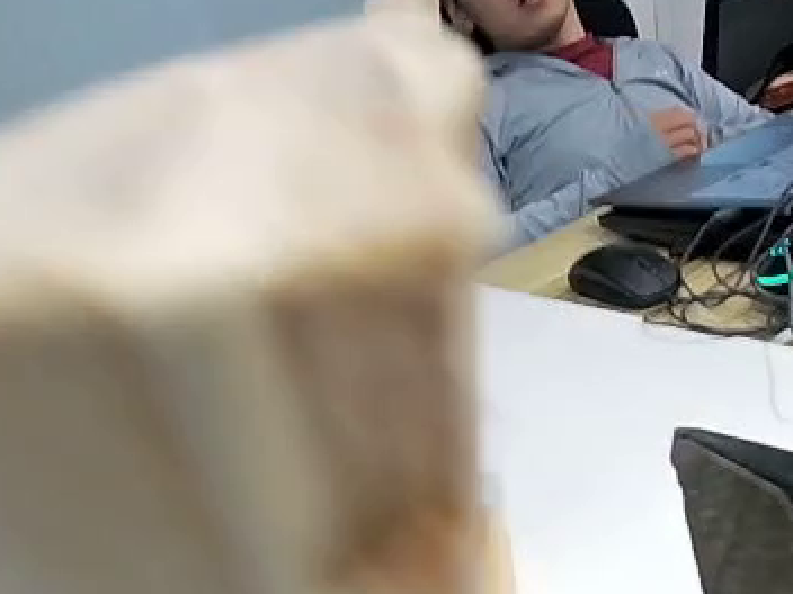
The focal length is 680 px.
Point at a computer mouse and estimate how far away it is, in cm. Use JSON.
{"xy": [622, 275], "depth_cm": 57.3}
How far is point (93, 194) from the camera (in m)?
0.063
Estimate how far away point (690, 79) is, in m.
1.033
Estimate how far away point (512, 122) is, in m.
0.974
